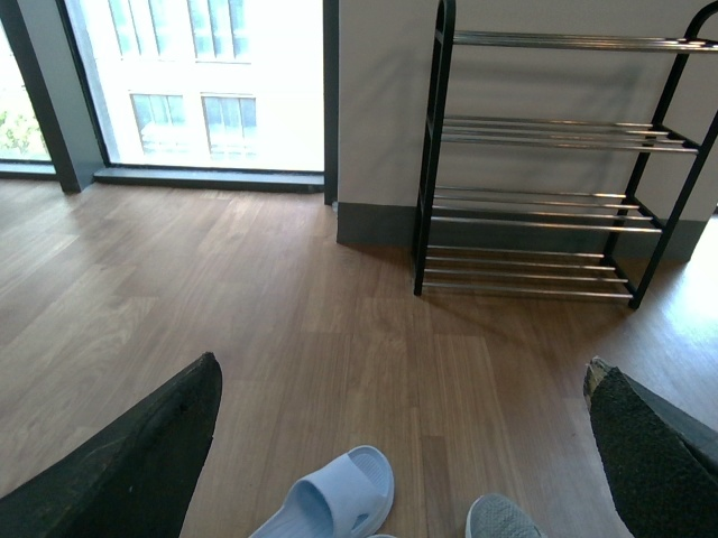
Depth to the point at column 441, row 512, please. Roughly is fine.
about 58 cm
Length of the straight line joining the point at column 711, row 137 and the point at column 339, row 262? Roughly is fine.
about 77 cm
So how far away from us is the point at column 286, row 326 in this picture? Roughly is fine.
about 89 cm
